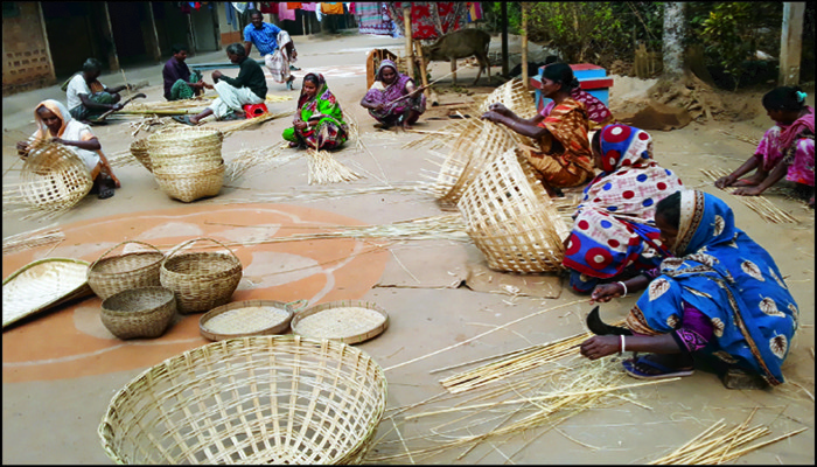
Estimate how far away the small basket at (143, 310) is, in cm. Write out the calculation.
Endpoints: (100, 313), (177, 313)
Real size ≈ 35.1 cm
Apparent size = 177 - 100 = 77 px
Focal length ≈ 650 px
Depth = focal length · real size / apparent size = 650 · 35.1 / 77 = 296.3 cm
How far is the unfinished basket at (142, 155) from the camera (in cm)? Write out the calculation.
Endpoints: (143, 138), (151, 172)
Real size ≈ 29.1 cm
Apparent size = √((151 - 143)² + (172 - 138)²) = 35 px
Depth = focal length · real size / apparent size = 650 · 29.1 / 35 = 540.4 cm
